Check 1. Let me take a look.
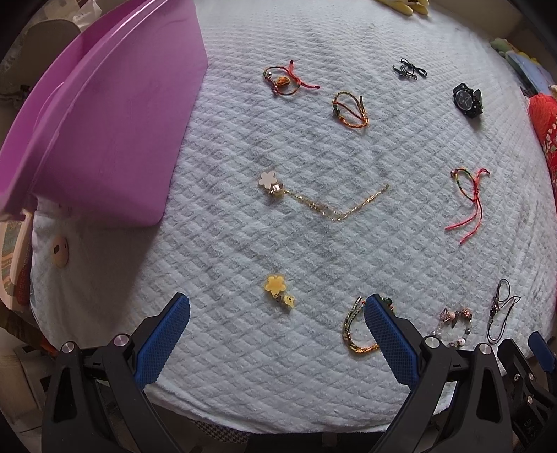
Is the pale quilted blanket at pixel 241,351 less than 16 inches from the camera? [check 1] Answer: yes
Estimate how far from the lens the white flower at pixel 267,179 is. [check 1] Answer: About 9.1 inches from the camera.
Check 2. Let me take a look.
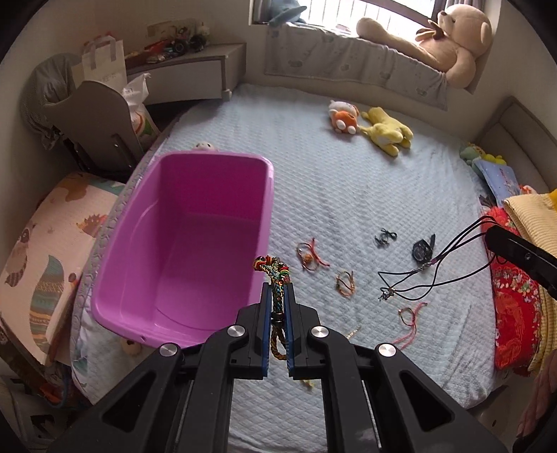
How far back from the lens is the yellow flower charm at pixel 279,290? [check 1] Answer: The depth is 7.9 inches.
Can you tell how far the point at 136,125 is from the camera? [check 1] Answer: Estimated at 5.8 inches.
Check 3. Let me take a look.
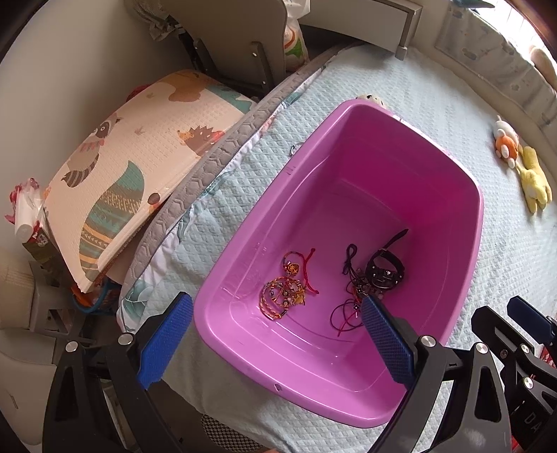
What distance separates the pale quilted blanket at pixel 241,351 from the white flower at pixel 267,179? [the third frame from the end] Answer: I get 7.2 inches.
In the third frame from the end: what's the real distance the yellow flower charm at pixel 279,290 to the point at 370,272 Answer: Around 3.7 inches, point to point.
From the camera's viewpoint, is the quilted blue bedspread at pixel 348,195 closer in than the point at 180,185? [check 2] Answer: no
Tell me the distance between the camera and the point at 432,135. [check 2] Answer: Approximately 40.2 inches.
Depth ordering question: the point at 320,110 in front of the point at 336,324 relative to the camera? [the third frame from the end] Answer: no
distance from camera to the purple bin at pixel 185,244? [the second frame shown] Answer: Around 19.2 inches.
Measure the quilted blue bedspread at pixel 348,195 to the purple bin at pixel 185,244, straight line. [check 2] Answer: Close to 18.8 inches.
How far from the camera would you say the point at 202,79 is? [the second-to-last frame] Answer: It's 27.7 inches away.
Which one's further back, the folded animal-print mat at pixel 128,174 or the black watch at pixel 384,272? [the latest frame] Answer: The folded animal-print mat is deeper.
